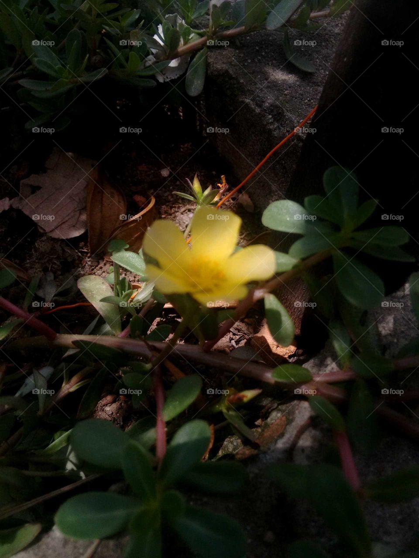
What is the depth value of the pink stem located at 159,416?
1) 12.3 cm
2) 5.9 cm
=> 1)
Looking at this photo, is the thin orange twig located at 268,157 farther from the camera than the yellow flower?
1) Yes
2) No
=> 1)
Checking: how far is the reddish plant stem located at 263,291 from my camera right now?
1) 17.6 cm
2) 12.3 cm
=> 2)
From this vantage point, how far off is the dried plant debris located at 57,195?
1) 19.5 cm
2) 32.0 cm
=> 1)
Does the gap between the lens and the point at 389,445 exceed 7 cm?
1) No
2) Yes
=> 2)
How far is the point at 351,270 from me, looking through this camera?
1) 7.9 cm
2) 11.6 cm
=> 2)
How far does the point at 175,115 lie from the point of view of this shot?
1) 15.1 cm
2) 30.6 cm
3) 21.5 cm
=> 3)
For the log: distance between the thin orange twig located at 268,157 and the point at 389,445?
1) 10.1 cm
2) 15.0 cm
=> 1)
